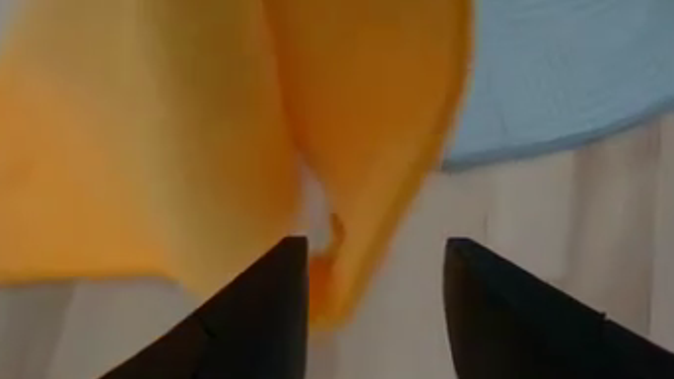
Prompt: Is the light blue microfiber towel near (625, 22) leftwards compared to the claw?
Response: no

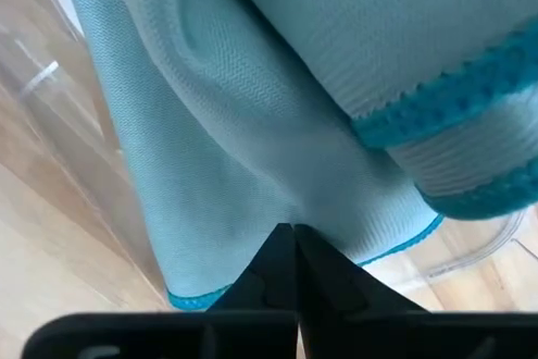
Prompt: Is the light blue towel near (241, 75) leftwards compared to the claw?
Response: yes

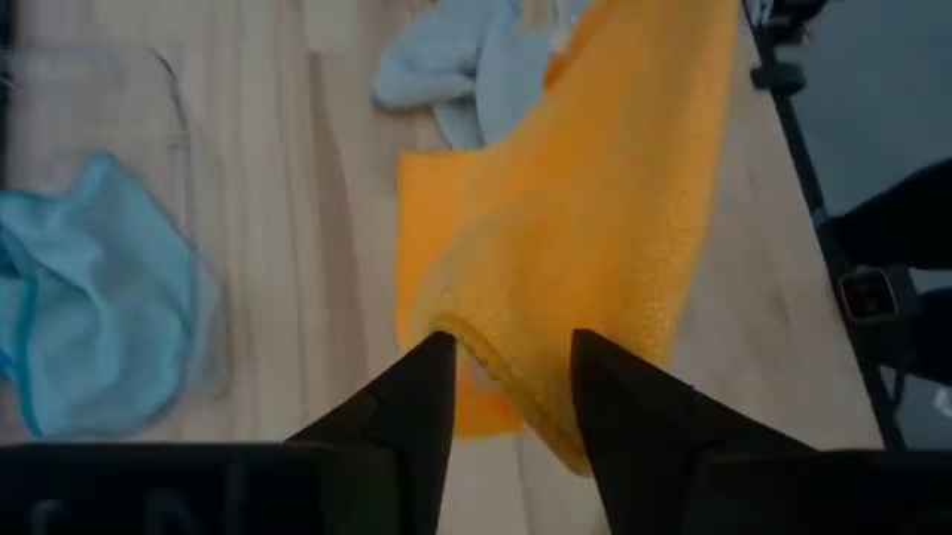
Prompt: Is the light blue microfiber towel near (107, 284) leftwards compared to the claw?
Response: yes

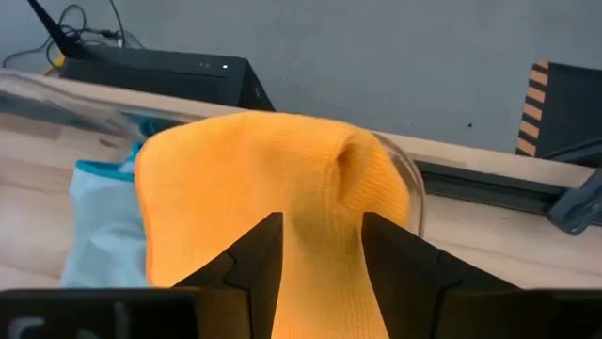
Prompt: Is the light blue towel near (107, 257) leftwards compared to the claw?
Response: yes

